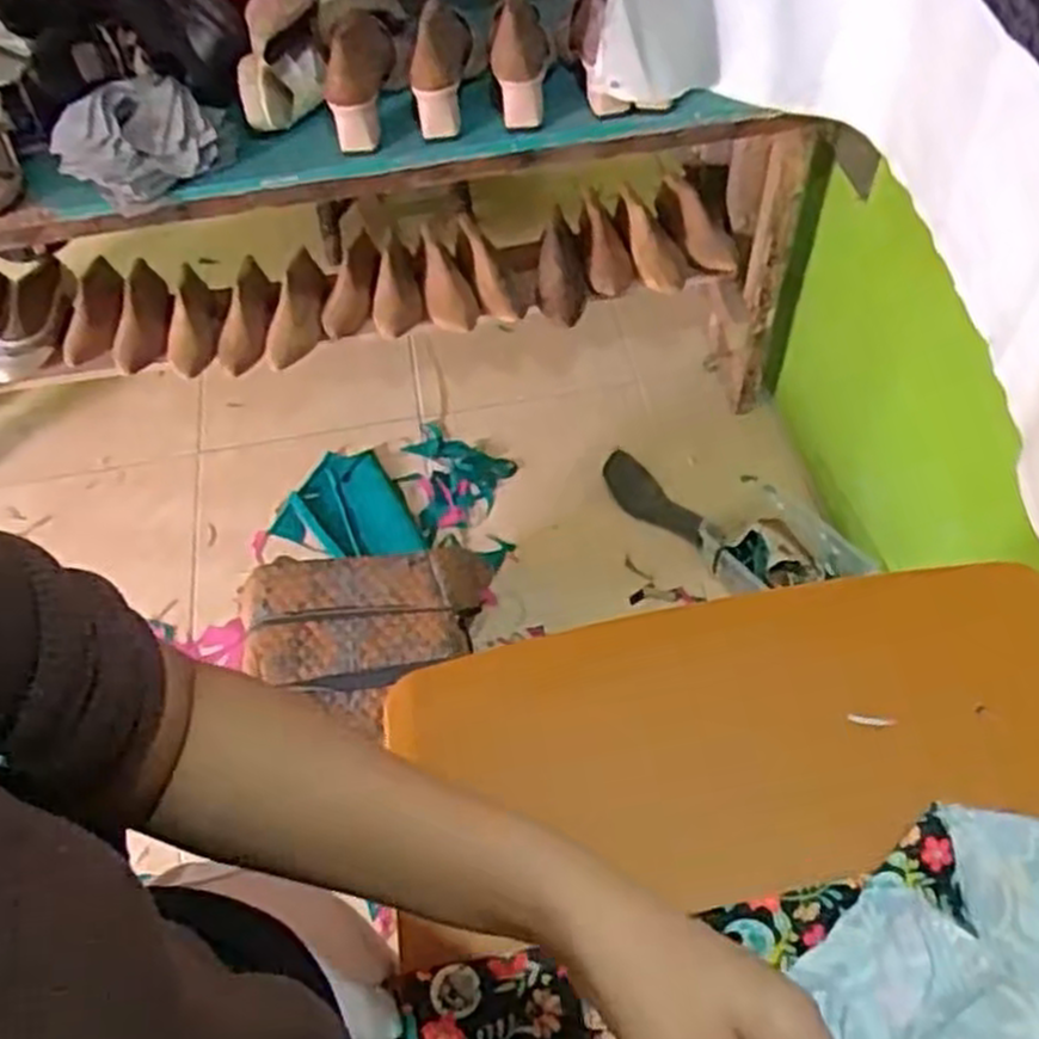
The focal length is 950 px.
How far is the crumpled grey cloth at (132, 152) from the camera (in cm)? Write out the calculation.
Endpoints: (62, 174), (194, 97)
Physical size ≈ 18.6 cm
Size in pixels = √((194 − 62)² + (174 − 97)²) = 153 px
Depth = focal length × physical size / size in pixels = 950 × 18.6 / 153 = 115.5 cm
